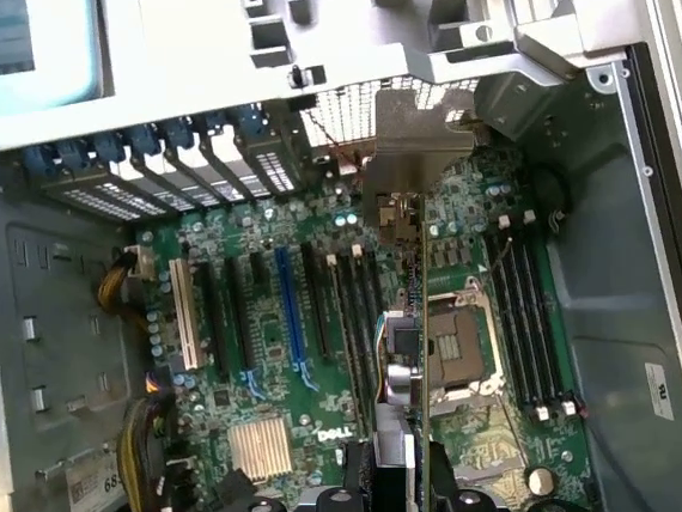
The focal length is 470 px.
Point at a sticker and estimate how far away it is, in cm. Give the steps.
Pixel: (657, 378)
Endpoints: (653, 364), (664, 417)
Apparent size = √((664 − 653)² + (417 − 364)²) = 54 px
Actual size ≈ 3.0 cm
Depth = focal length × actual size / apparent size = 470 × 3.0 / 54 = 26.1 cm
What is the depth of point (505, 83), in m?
0.271
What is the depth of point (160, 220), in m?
0.382
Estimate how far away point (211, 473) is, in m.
0.365
